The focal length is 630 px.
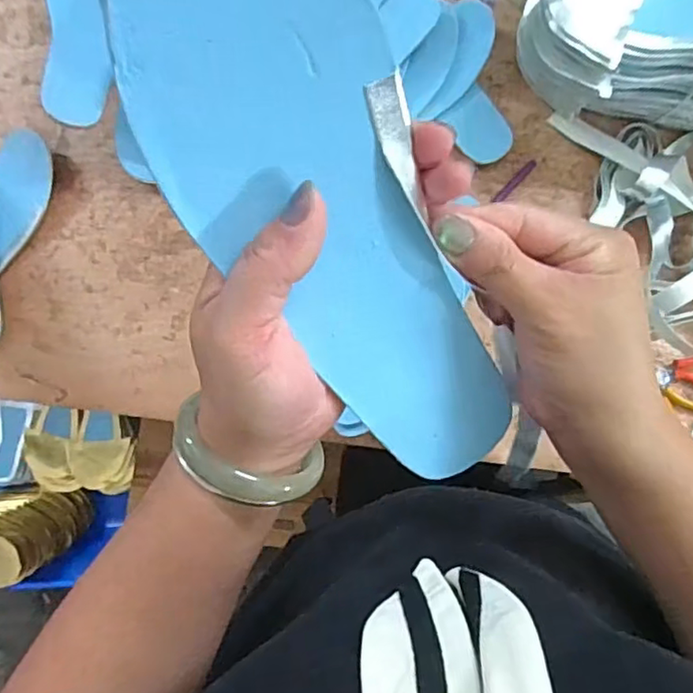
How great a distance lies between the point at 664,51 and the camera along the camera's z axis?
59.8 centimetres

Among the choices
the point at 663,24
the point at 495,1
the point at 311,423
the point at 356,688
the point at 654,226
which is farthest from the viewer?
the point at 495,1

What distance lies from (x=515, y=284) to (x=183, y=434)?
0.153 meters

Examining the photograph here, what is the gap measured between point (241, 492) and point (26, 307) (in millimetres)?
601

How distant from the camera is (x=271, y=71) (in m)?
0.210

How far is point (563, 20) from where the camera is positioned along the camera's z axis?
24.02 inches

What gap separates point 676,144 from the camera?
0.727 metres

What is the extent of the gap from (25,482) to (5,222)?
30.10 inches

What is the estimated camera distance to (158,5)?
0.188m

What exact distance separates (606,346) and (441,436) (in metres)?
0.087

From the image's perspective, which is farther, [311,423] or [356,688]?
[311,423]

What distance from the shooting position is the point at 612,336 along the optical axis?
248 millimetres

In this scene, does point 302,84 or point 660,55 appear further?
point 660,55

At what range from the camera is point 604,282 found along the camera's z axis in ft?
0.811

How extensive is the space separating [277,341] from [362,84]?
0.306ft

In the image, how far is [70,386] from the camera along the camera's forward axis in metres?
0.754

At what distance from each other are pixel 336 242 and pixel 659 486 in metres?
0.171

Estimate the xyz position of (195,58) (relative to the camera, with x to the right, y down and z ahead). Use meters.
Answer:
(-0.045, -0.087, 0.200)

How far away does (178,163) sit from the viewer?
0.213 meters

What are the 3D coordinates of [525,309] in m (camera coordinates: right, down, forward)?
(0.072, -0.014, 0.249)

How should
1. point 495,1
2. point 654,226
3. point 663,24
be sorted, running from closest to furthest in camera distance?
point 663,24, point 654,226, point 495,1

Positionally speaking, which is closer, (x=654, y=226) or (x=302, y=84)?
(x=302, y=84)

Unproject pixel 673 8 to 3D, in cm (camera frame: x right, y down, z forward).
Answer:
(30.9, -31.6, 59.6)
